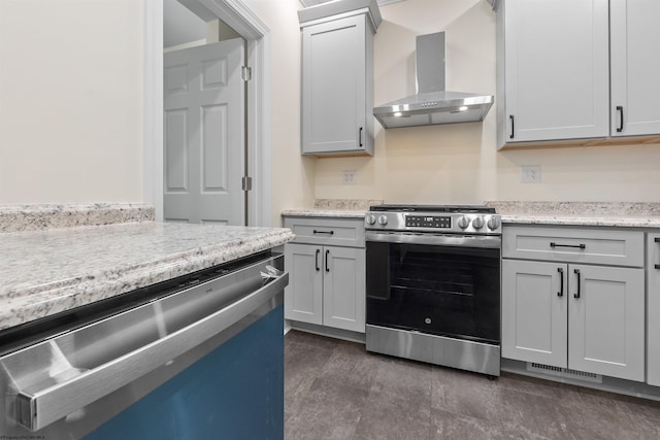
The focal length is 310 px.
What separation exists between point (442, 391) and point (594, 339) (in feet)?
2.82

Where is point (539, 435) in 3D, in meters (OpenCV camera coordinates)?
(0.92, 0.95, 1.37)

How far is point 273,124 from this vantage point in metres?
2.29

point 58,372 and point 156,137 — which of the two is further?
point 156,137

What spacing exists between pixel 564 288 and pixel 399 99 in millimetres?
1715

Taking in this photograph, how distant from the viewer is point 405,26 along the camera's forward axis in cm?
267

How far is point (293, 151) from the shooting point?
2.60 m

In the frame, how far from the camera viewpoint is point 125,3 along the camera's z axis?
3.97ft

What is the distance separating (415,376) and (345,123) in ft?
6.21

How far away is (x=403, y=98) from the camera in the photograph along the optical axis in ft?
8.28

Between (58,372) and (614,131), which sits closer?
(58,372)

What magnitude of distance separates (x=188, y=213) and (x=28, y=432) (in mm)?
2136

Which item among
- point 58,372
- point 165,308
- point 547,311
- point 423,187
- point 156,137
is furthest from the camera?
point 423,187

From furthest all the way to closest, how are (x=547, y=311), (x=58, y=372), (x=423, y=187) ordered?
(x=423, y=187) → (x=547, y=311) → (x=58, y=372)

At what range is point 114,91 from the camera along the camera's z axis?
1180 mm

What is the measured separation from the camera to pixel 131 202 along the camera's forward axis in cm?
125

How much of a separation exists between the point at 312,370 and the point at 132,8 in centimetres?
200

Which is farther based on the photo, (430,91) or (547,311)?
(430,91)

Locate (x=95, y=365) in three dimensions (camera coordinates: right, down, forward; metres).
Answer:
(-0.31, 0.19, 0.41)

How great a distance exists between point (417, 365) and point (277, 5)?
2716 mm

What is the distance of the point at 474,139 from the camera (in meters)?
2.48

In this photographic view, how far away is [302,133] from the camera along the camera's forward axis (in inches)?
106

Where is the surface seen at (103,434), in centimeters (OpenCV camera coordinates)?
(-30, 28, 41)
